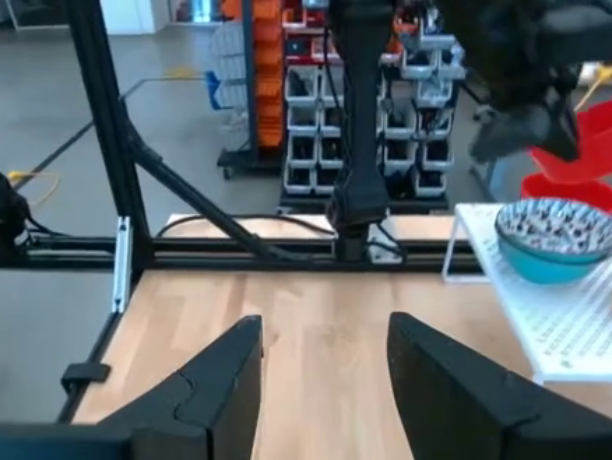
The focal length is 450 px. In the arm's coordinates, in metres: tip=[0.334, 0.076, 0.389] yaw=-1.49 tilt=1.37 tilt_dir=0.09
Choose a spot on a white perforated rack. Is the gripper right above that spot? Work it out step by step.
White perforated rack: pixel (584, 343)
Spot straight below the gripper: below the picture
Error right in the picture: about 0.276 m
Error up in the picture: about 0.245 m
Picture right, in the arm's axes = (cos(yaw), sin(yaw)) = (cos(-1.49), sin(-1.49)) = (0.081, -0.997)
Picture up, in the arm's axes = (-sin(yaw), cos(yaw)) = (0.997, 0.081)
Move = error right * picture right + error up * picture up = 0.276 * (0.081, -0.997) + 0.245 * (0.997, 0.081) = (0.267, -0.255) m
Target = tip + move = (0.334, 0.076) + (0.267, -0.255) = (0.601, -0.179) m
Distance to move = sqrt(0.267^2 + (-0.255)^2) = 0.369 m
Lined up (within 0.02 m)? 0.369 >= 0.02, so no
